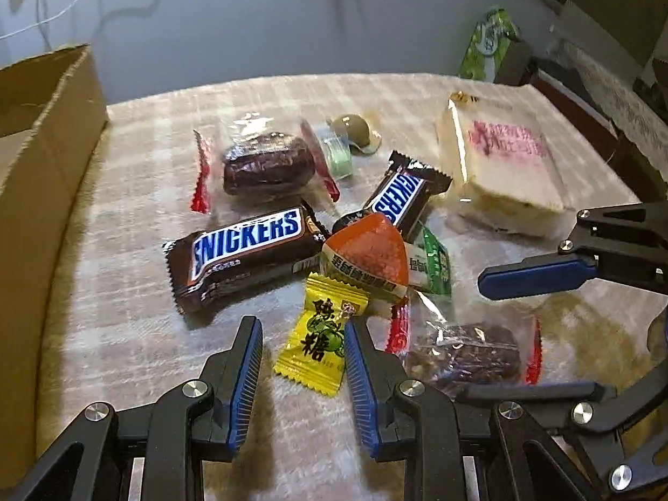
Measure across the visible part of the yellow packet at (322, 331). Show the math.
Actual size ≈ 4.6 cm
Endpoints: (303, 384), (342, 282)
Size in pixels = √((342 − 303)² + (384 − 282)²) = 109 px
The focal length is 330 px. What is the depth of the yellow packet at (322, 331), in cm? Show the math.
Depth = focal length × actual size / size in pixels = 330 × 4.6 / 109 = 13.9 cm
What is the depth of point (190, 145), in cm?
20.4
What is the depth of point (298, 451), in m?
0.108
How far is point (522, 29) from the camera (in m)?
0.737
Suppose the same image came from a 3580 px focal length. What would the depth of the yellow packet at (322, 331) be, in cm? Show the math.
Depth = focal length × actual size / size in pixels = 3580 × 4.6 / 109 = 151.1 cm
